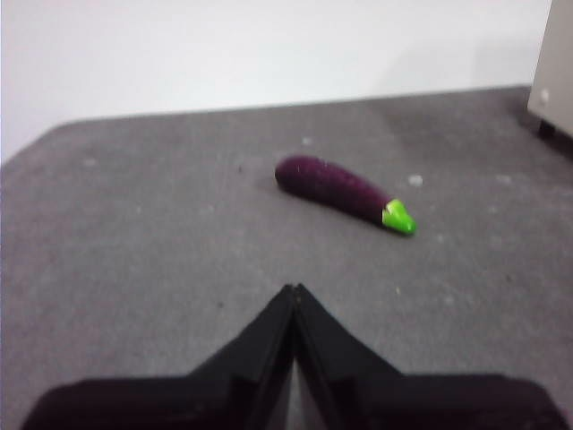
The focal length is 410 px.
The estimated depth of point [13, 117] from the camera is 28.2 in.
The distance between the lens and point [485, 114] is 24.4 in.
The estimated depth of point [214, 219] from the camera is 16.0 in.
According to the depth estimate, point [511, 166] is 18.4 in from the camera.
